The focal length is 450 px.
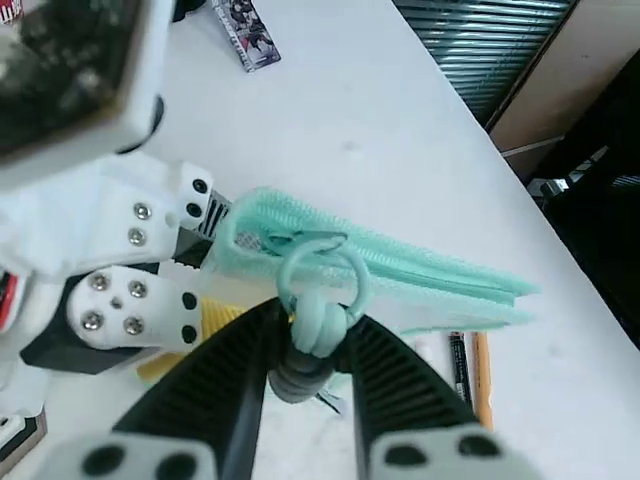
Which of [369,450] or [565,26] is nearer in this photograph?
[369,450]

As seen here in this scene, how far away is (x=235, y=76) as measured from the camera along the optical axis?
1.548ft

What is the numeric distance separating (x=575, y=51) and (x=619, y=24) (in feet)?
0.399

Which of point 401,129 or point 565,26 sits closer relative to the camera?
point 401,129

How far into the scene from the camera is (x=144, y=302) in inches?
5.39

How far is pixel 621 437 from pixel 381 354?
1.339 ft

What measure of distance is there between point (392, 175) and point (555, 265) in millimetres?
199

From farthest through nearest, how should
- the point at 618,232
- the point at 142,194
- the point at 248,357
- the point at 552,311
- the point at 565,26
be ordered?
1. the point at 565,26
2. the point at 618,232
3. the point at 552,311
4. the point at 142,194
5. the point at 248,357

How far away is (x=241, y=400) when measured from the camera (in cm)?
9.1

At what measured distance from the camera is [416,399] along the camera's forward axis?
0.092 m

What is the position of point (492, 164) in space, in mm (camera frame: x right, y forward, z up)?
(194, 536, 90)

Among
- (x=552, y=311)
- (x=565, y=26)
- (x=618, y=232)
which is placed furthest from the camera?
(x=565, y=26)

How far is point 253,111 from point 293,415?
292mm

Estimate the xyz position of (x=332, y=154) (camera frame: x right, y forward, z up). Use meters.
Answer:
(0.004, 0.459, 0.087)

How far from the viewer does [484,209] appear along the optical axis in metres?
0.492

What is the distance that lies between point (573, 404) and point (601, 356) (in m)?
0.070

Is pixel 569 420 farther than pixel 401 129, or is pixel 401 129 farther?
pixel 401 129

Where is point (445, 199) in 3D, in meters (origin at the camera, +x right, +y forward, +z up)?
(0.124, 0.480, 0.043)

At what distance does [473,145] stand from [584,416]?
31.0 centimetres

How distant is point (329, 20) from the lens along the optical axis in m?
0.583

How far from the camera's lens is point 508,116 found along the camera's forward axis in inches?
55.32

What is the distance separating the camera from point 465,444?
7.8 cm

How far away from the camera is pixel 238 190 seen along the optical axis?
1.297ft
